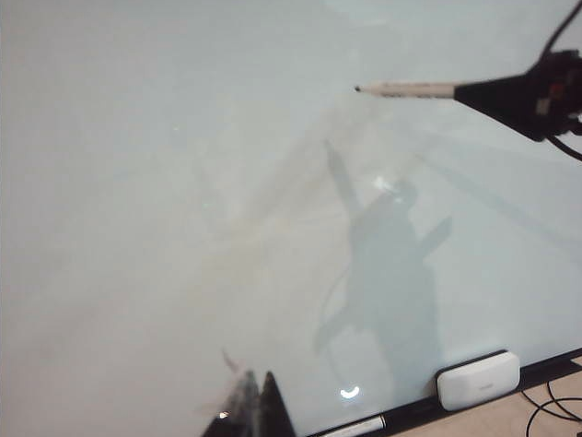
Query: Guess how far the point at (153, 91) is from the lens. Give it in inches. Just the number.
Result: 17.5
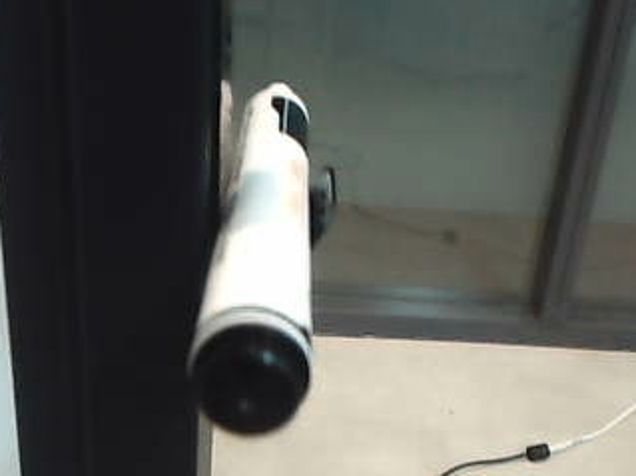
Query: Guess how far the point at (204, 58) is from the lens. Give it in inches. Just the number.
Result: 5.3
